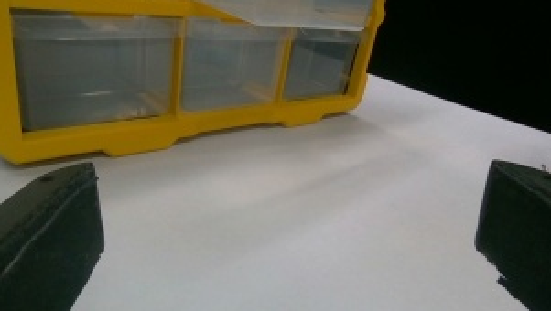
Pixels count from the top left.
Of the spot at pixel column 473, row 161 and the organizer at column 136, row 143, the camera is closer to the organizer at column 136, row 143.
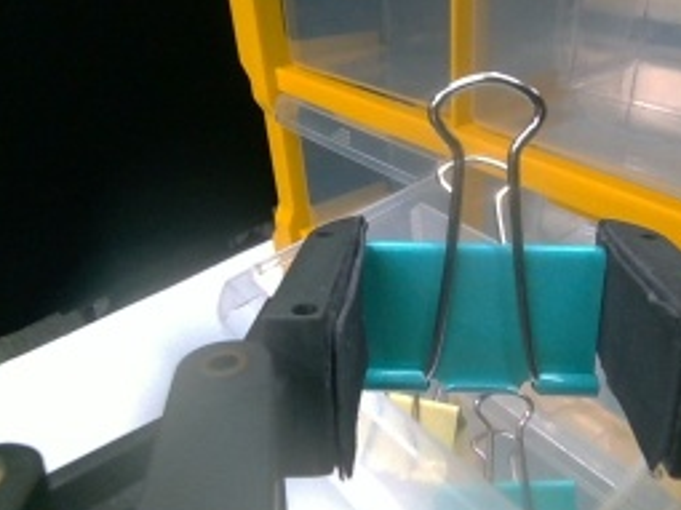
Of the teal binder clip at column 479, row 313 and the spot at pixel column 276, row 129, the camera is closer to the teal binder clip at column 479, row 313.
